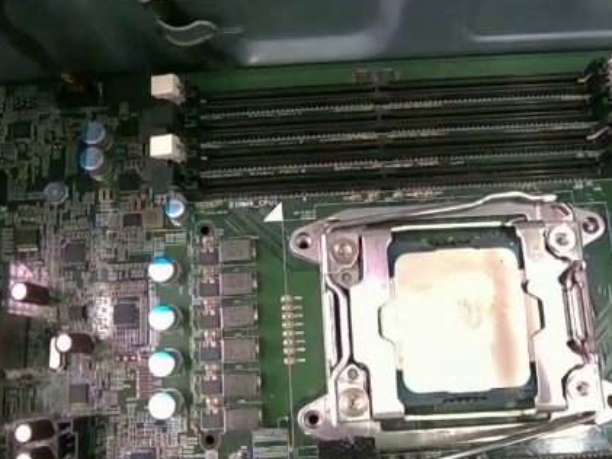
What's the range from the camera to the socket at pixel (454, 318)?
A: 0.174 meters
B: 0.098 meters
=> A
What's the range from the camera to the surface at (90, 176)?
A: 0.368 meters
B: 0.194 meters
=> B
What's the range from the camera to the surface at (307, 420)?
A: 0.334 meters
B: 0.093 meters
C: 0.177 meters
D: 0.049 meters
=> C
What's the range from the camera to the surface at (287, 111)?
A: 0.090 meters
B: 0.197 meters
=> B
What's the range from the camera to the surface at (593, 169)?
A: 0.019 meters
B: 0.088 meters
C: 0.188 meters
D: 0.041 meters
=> C
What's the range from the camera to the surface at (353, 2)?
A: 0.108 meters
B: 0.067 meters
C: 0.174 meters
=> C
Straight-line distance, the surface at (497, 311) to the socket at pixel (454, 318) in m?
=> 0.014 meters
